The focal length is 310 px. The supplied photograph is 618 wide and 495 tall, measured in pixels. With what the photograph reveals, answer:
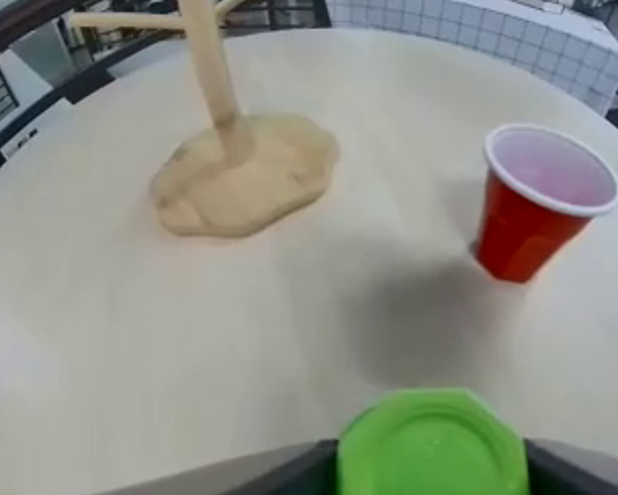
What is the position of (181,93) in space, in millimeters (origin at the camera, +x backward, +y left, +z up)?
(-450, 192, 219)

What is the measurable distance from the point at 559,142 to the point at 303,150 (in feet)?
0.635

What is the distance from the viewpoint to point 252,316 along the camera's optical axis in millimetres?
184

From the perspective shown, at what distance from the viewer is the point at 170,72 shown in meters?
0.536

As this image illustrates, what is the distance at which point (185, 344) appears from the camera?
18.2 cm

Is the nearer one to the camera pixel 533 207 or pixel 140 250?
pixel 533 207

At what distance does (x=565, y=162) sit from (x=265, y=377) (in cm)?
20.3

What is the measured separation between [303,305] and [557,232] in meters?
0.142

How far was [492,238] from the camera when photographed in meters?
0.149

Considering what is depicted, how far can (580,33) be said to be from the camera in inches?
24.98

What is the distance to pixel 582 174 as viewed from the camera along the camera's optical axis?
0.124 metres

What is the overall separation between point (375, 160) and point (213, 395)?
210mm

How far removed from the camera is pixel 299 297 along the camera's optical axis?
18.5 centimetres

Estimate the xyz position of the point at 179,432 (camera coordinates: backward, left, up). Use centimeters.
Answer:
(-15.0, 7.3, -9.1)

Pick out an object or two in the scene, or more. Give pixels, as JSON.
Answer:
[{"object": "counter", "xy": [82, 363]}]

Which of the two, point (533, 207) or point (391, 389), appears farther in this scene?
point (391, 389)

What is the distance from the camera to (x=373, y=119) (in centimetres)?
30.8

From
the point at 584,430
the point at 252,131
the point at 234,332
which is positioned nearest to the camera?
the point at 584,430
